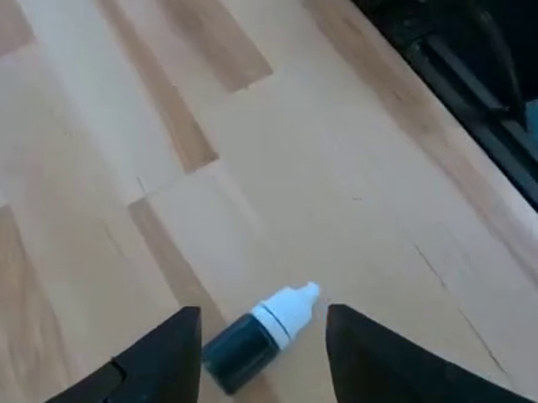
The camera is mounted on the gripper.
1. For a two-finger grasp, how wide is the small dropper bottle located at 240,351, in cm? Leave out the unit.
1.6
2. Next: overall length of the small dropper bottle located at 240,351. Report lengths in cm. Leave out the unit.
5.1
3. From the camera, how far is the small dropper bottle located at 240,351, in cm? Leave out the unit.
14.9
